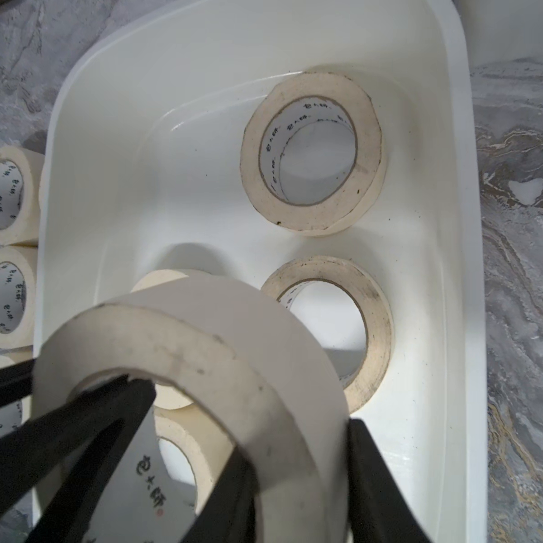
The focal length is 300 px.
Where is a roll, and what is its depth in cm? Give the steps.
Position in the image: (310, 98)
Edges: (313, 72), (313, 235)
Apparent span = 235 − 72 = 163 px
Actual span ≈ 12.1 cm
Depth = focal length × actual span ÷ apparent span = 300 × 12.1 ÷ 163 = 22.3 cm
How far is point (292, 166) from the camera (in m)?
0.282
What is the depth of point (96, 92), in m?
0.280
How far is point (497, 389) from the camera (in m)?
0.222
